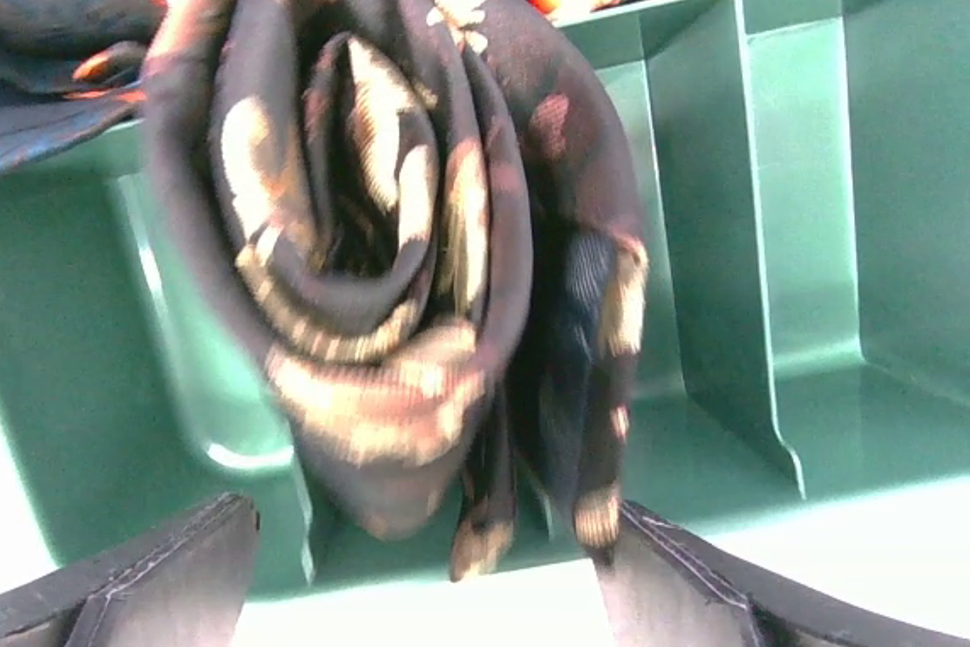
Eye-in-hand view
Am I, at my fingertips, closer than 0.087 m to the green tray near [800, 233]?
nope
